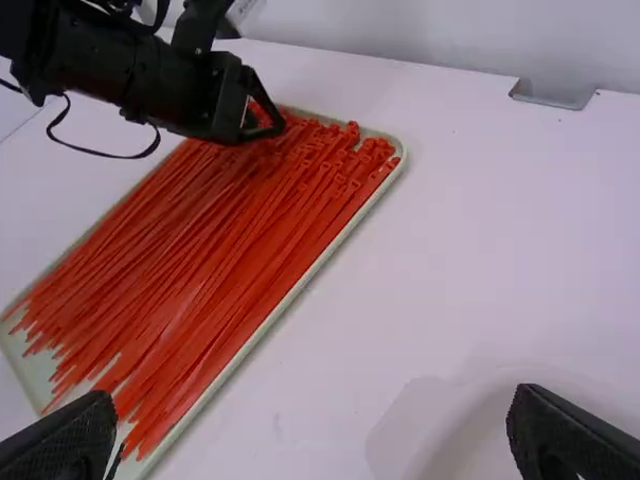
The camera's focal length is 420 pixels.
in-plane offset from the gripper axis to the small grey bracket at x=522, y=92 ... Right 195 mm / up 45 mm.
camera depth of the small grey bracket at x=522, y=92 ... 383 mm.
